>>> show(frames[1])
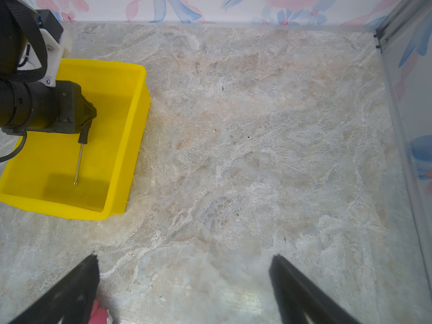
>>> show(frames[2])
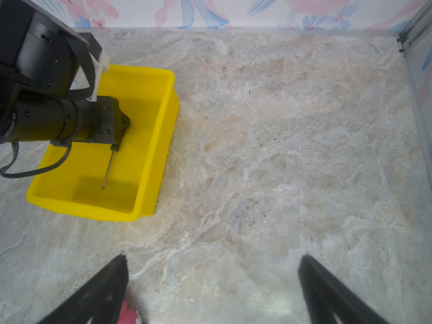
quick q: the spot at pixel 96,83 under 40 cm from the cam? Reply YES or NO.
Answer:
YES
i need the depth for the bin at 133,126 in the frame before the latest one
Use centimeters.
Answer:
26.8
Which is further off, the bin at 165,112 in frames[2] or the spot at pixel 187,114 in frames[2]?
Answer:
spot at pixel 187,114 in frames[2]
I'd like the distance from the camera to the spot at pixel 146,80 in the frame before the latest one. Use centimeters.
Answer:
37.4
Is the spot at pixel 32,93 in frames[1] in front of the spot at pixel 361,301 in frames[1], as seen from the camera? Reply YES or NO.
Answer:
YES
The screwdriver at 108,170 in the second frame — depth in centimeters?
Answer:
34.5
